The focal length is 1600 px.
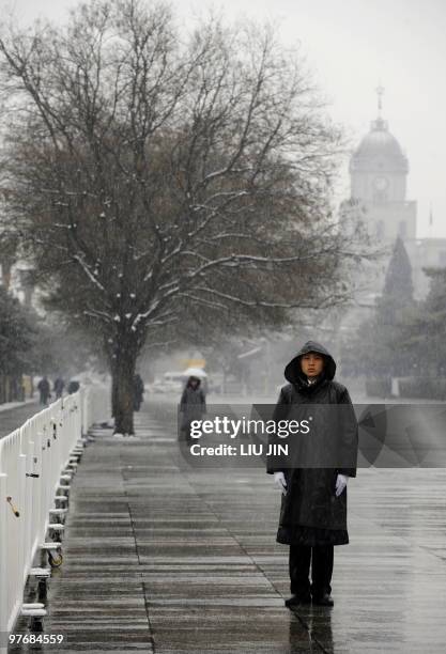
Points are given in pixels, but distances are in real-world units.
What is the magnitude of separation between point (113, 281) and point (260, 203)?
4.09 meters

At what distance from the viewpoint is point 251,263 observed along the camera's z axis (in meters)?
38.7

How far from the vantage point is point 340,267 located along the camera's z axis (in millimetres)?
40250

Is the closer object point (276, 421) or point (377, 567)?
point (276, 421)

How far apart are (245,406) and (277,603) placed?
5038cm

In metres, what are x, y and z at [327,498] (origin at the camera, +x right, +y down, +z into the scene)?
(0.71, 1.16, 10.79)

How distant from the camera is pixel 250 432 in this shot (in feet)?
94.3

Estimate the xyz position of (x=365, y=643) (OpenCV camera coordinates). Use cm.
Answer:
(83, 185, 938)

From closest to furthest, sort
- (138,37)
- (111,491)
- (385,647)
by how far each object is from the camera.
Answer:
(385,647) < (111,491) < (138,37)

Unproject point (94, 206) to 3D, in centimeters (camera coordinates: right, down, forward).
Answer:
(-308, -289, 3850)

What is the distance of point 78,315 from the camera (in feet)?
149

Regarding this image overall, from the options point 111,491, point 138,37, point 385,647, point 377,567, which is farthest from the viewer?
point 138,37

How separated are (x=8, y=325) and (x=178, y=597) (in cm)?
5717

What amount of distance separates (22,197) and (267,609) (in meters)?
28.6

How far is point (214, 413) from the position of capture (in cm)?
5512

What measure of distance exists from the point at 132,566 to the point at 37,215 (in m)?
25.9

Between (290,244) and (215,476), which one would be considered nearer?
(215,476)

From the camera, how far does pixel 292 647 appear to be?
930 cm

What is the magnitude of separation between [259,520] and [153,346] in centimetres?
5930

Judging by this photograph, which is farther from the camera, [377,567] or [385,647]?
[377,567]

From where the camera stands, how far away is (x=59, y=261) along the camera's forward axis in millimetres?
39531

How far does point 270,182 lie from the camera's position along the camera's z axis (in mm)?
37844

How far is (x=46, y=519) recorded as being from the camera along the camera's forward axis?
14.1 metres
